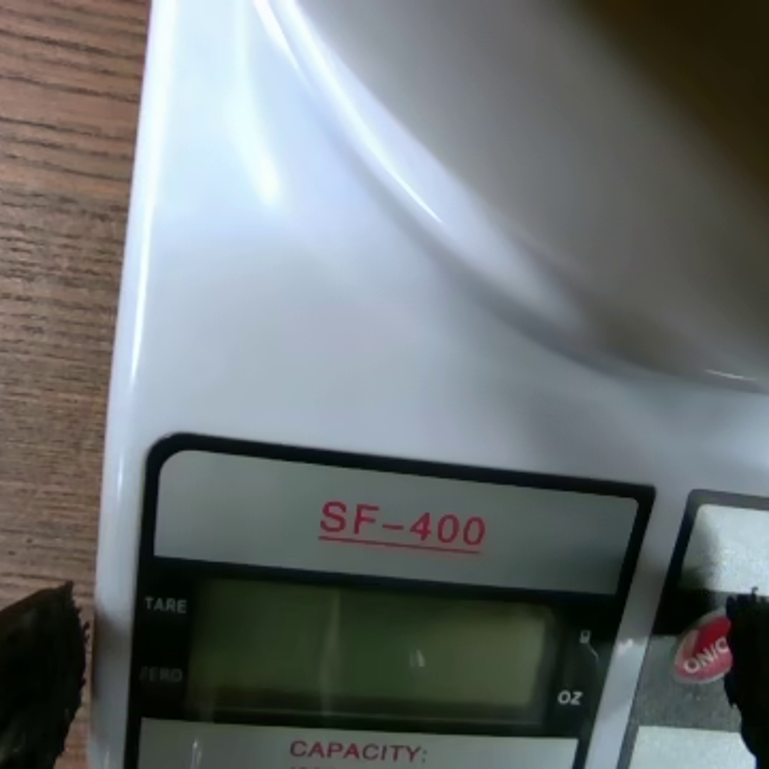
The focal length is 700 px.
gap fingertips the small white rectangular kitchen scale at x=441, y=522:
0.016 meters
